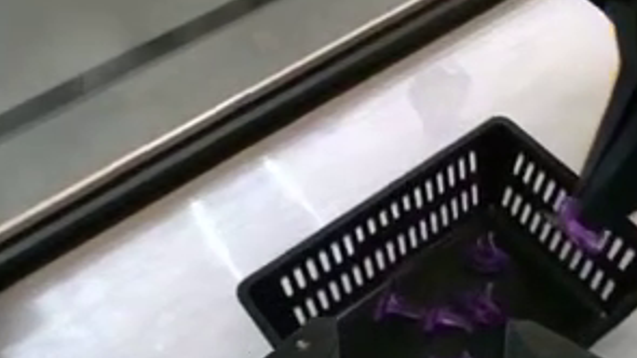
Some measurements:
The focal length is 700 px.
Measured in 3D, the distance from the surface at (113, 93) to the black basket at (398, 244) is 151.8 cm.
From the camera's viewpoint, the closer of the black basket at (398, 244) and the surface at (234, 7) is the black basket at (398, 244).
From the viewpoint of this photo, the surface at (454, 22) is 46.0 cm away.
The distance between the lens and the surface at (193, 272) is 37.3 cm.
